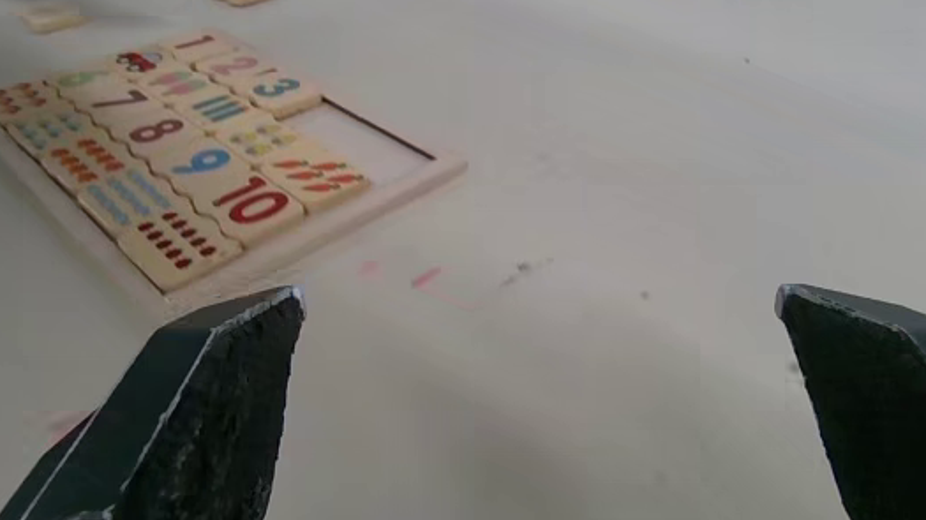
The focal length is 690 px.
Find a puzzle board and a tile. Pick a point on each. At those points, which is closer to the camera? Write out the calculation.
Puzzle board: pixel (198, 164), depth ~ 26.1 cm
Tile: pixel (179, 247), depth ~ 22.3 cm
Depths: 22.3 < 26.1
Answer: tile
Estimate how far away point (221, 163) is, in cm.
26.1
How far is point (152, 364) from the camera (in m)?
0.070
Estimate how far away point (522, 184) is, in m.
0.259
